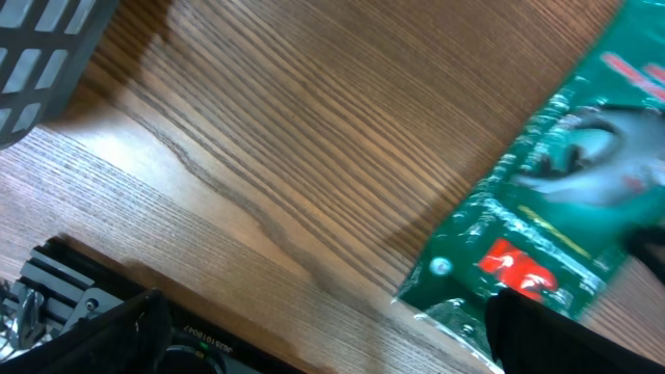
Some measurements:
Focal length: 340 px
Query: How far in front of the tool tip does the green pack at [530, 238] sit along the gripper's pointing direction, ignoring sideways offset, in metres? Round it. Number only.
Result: 0.16
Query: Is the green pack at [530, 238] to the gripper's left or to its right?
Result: right
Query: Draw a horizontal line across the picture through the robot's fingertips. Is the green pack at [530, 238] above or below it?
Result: above
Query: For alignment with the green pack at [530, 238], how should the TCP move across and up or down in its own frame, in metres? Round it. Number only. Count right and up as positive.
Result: (0.16, -0.08)
